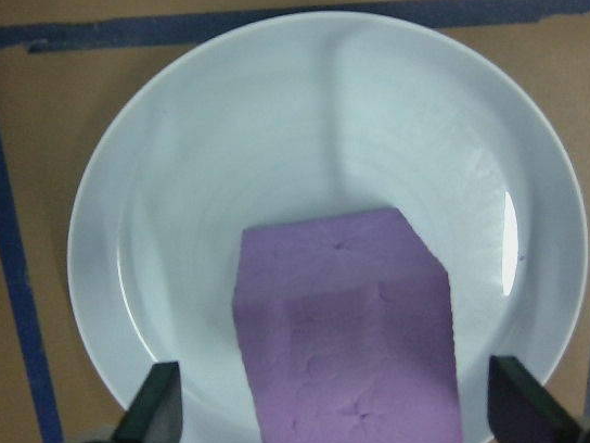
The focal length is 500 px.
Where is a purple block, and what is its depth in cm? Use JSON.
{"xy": [343, 323], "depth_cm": 13.8}
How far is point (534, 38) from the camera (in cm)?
18.1
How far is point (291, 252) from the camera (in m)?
0.167
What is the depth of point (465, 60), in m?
0.172
